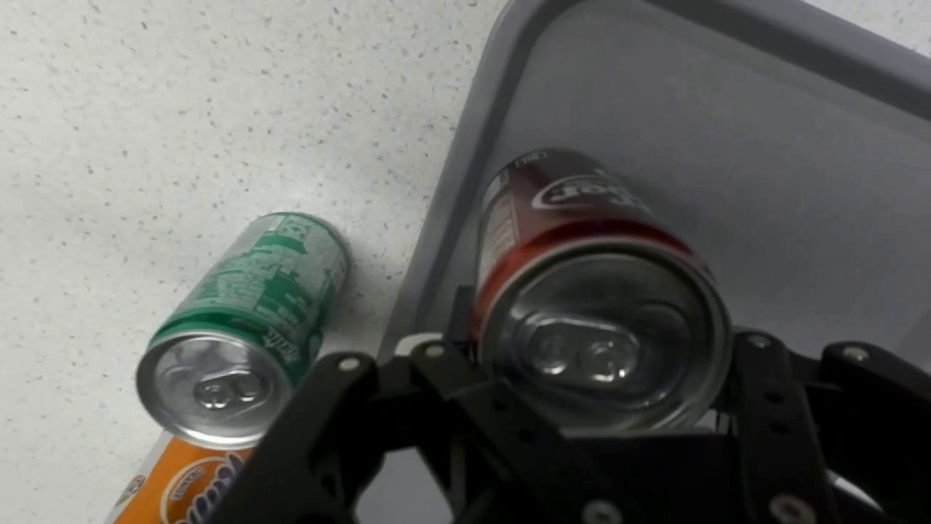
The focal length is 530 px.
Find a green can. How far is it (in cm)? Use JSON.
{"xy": [234, 346], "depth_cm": 17.9}
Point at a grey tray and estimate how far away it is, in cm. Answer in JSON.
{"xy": [751, 108], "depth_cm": 24.5}
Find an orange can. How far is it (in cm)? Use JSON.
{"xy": [179, 485], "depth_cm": 27.8}
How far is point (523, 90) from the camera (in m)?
0.24
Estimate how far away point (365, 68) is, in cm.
23.7
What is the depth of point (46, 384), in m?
0.31
